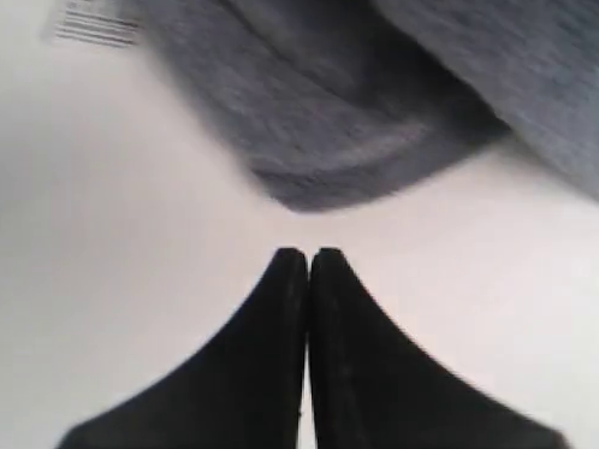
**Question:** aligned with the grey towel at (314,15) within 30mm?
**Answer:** No

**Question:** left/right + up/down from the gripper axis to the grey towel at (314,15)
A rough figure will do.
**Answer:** 3mm right and 53mm up

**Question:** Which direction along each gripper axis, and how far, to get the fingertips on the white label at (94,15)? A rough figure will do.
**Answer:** 70mm left, 48mm up and 104mm forward

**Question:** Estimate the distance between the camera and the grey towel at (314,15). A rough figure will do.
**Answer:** 162mm

